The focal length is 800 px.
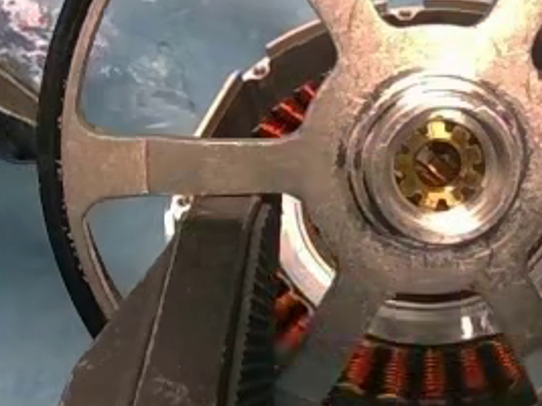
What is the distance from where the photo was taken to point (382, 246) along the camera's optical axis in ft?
0.30

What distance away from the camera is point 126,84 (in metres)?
0.22

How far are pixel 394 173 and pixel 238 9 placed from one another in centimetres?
15.7

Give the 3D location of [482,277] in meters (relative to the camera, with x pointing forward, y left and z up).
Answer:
(0.091, -0.024, -0.008)

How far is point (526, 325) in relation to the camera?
92 millimetres

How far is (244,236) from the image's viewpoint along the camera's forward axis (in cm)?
7.7

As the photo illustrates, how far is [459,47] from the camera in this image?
0.08 meters

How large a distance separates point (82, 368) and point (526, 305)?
50 mm

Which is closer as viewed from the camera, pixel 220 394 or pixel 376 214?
pixel 220 394

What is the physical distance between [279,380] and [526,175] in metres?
0.04

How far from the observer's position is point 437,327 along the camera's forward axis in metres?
0.10

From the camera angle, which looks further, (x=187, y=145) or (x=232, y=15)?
(x=232, y=15)

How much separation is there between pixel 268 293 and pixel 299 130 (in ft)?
0.06

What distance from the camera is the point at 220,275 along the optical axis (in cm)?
7.4

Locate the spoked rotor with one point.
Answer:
[437,157]

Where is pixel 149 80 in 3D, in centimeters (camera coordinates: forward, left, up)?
(22.3, 3.3, 3.4)

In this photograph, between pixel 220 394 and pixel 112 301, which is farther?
pixel 112 301

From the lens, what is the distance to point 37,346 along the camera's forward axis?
0.611 feet
